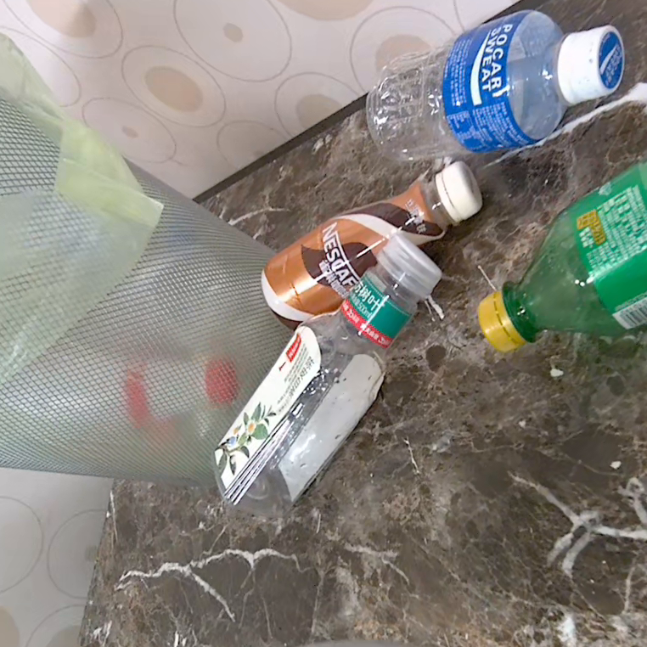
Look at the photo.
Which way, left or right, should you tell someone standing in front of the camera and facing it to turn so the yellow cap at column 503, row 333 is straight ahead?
Left.
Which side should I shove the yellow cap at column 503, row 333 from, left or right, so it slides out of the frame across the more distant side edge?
Right.
